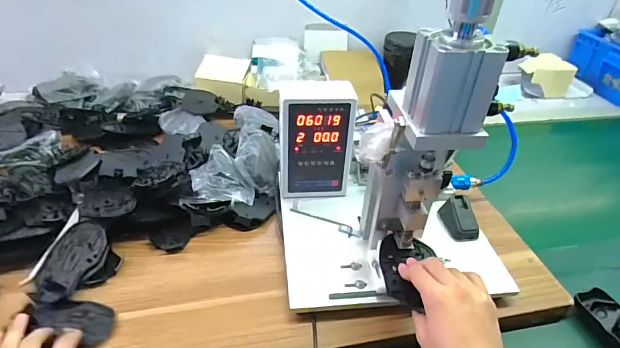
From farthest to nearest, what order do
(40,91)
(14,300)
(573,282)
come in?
(40,91)
(573,282)
(14,300)

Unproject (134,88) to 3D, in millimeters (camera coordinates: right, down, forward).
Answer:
(-436, -214, 977)

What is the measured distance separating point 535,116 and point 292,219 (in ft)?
2.779

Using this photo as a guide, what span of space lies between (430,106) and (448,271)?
0.594 ft

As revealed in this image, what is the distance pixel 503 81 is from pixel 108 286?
1.193 metres

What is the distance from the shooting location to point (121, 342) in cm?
45.7

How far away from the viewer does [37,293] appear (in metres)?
0.498

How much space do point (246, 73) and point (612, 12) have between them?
3.635ft

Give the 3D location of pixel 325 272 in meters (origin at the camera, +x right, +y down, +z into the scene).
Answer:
(0.021, 0.131, 0.519)

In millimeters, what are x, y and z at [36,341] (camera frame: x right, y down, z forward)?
(-286, 175, 410)

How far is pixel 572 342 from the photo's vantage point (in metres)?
0.515

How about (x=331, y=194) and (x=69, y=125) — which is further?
(x=69, y=125)

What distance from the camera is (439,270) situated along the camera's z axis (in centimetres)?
41.9

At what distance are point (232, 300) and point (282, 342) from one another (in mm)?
90

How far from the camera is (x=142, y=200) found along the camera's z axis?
1.922 feet

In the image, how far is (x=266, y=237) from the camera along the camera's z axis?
1.930ft

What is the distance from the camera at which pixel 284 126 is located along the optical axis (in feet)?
1.861

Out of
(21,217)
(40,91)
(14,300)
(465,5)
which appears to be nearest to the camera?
(465,5)

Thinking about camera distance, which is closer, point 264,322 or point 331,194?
point 264,322

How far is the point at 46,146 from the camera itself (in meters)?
0.738

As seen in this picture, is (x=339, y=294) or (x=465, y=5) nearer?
(x=465, y=5)

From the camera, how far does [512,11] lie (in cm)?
124.4

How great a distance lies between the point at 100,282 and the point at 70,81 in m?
0.637
